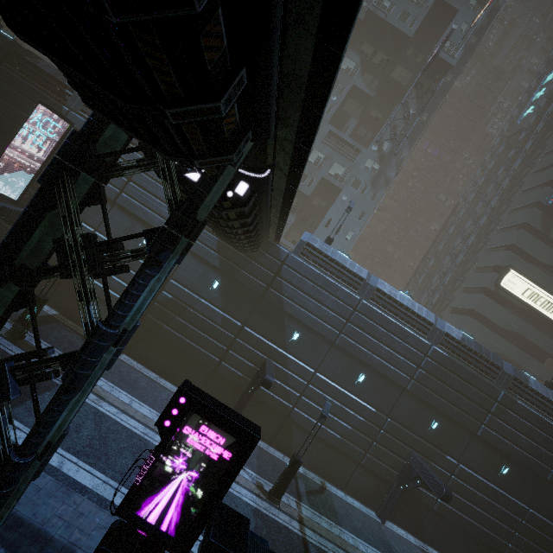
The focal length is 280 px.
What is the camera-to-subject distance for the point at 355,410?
755 inches

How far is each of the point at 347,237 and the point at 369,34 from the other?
83.1 ft

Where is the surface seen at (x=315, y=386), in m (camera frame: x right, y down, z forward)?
(2.75, 7.69, 19.31)

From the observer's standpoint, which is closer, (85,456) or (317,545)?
(85,456)

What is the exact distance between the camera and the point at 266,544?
23.9 ft

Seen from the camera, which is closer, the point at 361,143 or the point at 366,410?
the point at 366,410

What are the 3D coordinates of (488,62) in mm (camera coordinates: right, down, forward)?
(47302, -47687, 61656)

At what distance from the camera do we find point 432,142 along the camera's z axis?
2382 inches

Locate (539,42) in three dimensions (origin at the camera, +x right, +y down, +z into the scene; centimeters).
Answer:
(5912, -5252, 6212)

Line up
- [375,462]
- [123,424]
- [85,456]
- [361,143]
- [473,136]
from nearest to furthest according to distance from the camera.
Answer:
[85,456] → [123,424] → [375,462] → [361,143] → [473,136]

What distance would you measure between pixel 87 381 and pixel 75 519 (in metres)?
6.11

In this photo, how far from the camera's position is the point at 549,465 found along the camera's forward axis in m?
19.6

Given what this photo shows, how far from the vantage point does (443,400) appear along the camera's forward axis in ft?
63.9

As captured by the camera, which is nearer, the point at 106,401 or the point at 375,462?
the point at 106,401

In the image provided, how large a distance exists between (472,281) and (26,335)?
42.8m

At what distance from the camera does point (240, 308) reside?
63.1 feet

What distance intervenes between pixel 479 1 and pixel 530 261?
31.1m

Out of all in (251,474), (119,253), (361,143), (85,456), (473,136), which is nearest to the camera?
(119,253)

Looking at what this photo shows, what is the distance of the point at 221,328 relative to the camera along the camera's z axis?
747 inches

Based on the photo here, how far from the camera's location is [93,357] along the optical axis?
5508mm

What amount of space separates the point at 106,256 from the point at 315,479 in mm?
19554

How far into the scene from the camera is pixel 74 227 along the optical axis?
5574 millimetres

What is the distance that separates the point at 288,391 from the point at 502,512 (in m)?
17.4
